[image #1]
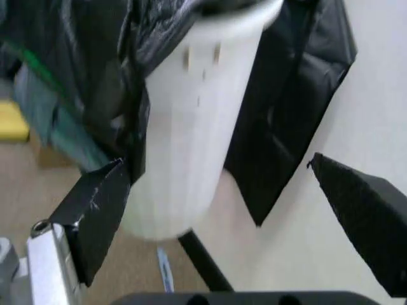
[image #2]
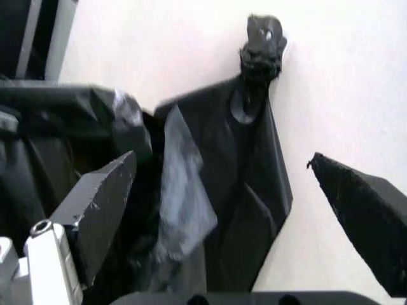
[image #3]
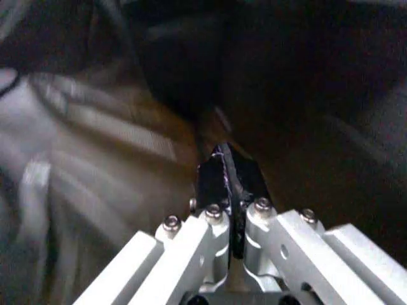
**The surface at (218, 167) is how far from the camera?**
About 12.0 cm

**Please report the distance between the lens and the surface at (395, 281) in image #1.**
About 7.0 cm

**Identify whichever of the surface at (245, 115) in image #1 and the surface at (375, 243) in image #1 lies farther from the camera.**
The surface at (245, 115) in image #1

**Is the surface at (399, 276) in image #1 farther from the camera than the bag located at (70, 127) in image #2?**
Nope

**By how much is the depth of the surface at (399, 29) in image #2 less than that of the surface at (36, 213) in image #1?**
14.7 cm

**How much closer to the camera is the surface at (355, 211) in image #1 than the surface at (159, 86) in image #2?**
39.7 cm

